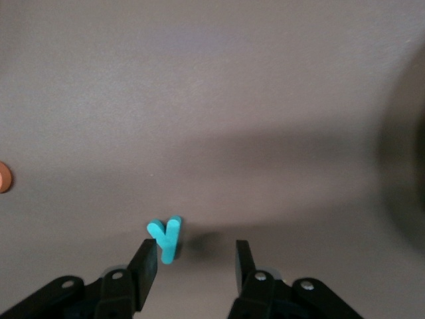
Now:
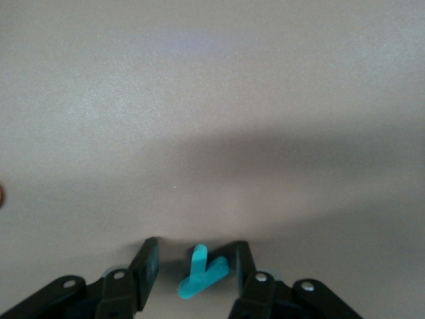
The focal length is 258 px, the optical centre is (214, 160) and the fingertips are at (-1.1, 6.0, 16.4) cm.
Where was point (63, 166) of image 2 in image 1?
[61, 156]
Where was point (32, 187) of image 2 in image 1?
[36, 173]
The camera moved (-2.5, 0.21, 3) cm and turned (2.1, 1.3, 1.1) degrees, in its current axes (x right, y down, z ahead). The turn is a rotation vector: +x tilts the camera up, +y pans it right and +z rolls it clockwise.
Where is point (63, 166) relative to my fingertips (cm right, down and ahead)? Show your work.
Match in image 1: (61, 156)
Lens distortion: small
Without the rotation = (61, 156) rotated by (-2.1, -1.3, -1.1) degrees = (53, 169)
Shift in x = 53 - 63 = -10 px
Pixels from centre = 53 - 214 = -161 px
Depth = (focal length * move right - pixels from centre * move ahead) / shift = (258 * (-2.5) - (-161) * 3) / (-10) = (-645 - (-483)) / (-10) = -162 / (-10) = 16.2 cm
Right of the camera = (x - centre x) * depth / focal length = (63 - 214) * 16.2 / 258 = -9.5 cm
Down from the camera = (y - centre y) * depth / focal length = (166 - 160) * 16.2 / 258 = 0.4 cm
From the fingertips = (right, down, depth) - fingertips = (-9.5, 0.4, 16.2) - (-1.1, 6.0, 16.4) = (-8.4, -5.6, -0.2) cm
Between the fingers? no
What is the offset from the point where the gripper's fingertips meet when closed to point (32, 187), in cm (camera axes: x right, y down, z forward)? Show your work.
Match in image 1: (36, 173)
Lens distortion: small
Without the rotation = (36, 173) rotated by (-2.1, -1.3, -1.1) degrees = (27, 186)
Shift in x = 27 - 32 = -5 px, too small to triangulate
Depth by eye ~ 15.6 cm
Right of the camera ~ -11.2 cm
Down from the camera ~ 1.7 cm
From the fingertips = (right, down, depth) - fingertips = (-11.2, 1.7, 15.6) - (-1.1, 6.0, 16.4) = (-10.1, -4.3, -0.8) cm
Between the fingers? no
